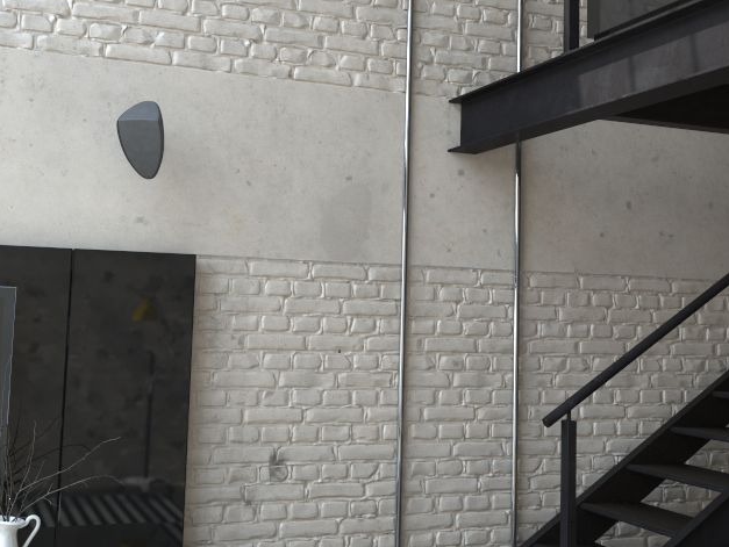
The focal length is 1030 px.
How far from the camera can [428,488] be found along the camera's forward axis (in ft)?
15.2

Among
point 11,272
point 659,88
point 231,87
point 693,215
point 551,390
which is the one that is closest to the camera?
point 659,88

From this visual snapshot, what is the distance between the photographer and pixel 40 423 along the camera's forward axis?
12.9 ft

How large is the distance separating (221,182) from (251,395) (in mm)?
898

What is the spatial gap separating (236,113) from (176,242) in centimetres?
61

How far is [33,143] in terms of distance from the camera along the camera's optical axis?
13.2 feet

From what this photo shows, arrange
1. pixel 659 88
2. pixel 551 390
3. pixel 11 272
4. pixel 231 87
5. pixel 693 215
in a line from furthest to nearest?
pixel 693 215 > pixel 551 390 > pixel 231 87 > pixel 11 272 > pixel 659 88

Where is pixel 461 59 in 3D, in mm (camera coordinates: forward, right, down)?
(4750, 451, -1000)

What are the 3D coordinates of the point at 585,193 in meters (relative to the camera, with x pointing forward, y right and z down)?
(4.98, 1.07, -0.39)

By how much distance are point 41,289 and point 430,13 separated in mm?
2137

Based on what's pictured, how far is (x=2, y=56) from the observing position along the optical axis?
3.99m

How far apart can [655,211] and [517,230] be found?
81cm

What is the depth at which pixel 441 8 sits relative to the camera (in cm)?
472

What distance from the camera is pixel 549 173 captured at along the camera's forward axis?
193 inches

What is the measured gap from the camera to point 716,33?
3.13 meters

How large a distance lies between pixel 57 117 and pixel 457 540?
251cm

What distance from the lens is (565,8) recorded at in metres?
3.85

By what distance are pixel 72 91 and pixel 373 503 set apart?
2151 mm

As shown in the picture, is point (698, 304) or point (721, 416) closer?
point (698, 304)

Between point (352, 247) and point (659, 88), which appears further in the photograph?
point (352, 247)

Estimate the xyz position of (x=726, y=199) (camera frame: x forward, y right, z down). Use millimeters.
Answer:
(5295, 1870, -385)

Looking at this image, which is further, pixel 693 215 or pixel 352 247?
pixel 693 215

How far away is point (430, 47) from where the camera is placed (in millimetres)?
4699
